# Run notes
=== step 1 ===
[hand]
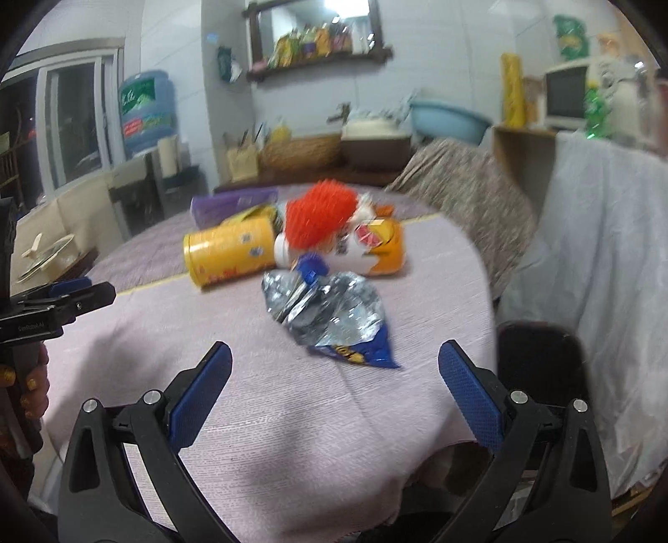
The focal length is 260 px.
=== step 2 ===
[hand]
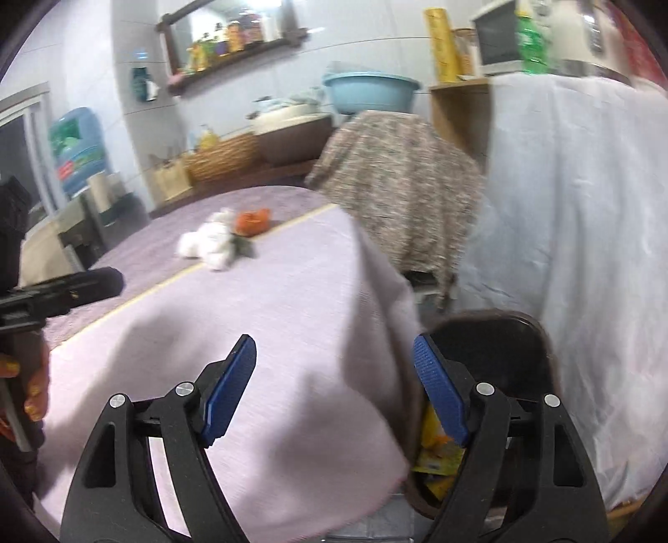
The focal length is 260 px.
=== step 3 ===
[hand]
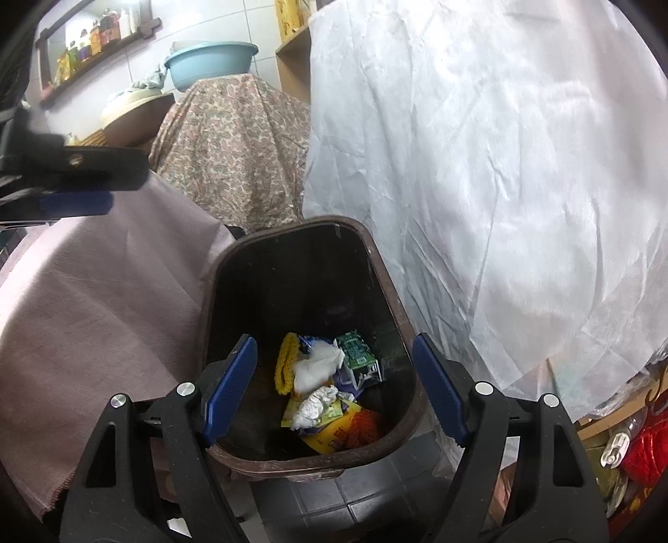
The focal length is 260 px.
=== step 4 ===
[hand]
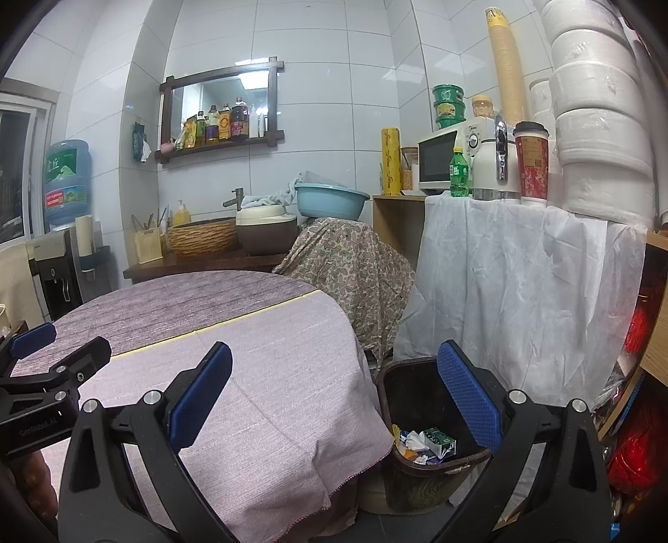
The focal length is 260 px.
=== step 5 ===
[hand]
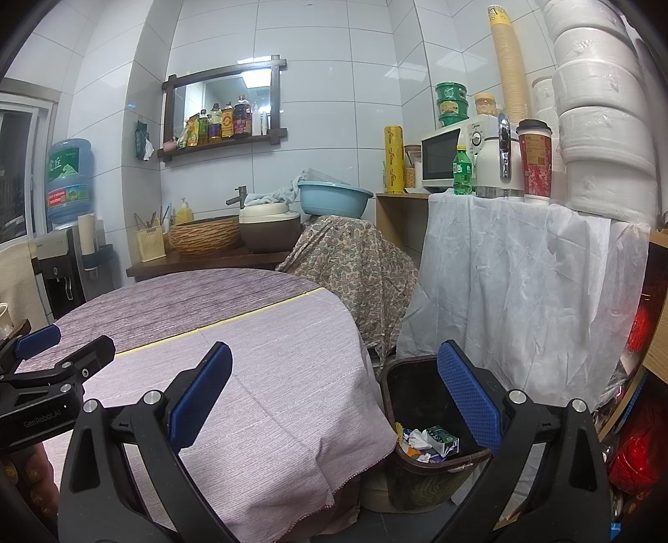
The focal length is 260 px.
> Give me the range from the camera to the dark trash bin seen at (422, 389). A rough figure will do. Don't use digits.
Five hundred sixty-two millimetres.
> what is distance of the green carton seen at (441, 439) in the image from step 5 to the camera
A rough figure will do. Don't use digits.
Four hundred ninety-four millimetres.
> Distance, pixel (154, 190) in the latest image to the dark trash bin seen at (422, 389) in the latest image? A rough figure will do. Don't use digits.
One thousand five hundred thirty-eight millimetres.
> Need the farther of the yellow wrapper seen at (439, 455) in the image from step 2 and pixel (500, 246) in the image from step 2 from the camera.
Pixel (500, 246) in the image from step 2.
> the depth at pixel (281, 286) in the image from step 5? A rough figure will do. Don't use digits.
Five hundred ninety-nine millimetres.
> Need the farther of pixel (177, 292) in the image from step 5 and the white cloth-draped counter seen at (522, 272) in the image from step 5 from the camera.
Pixel (177, 292) in the image from step 5.
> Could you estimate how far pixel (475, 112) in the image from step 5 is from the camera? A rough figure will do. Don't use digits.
Eight hundred fifty-four millimetres.
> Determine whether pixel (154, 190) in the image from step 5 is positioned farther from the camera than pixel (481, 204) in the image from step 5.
Yes.
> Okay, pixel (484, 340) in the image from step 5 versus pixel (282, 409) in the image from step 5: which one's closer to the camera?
Pixel (282, 409) in the image from step 5.
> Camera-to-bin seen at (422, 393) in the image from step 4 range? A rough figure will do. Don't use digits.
Five hundred sixty-four millimetres.
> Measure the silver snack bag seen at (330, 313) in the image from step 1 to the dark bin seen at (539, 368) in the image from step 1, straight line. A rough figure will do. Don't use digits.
Five hundred one millimetres.
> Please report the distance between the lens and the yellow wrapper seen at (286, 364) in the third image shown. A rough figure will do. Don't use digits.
Four hundred eight millimetres.
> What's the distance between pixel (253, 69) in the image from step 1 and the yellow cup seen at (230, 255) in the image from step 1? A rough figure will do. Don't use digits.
One thousand two hundred ninety-six millimetres.
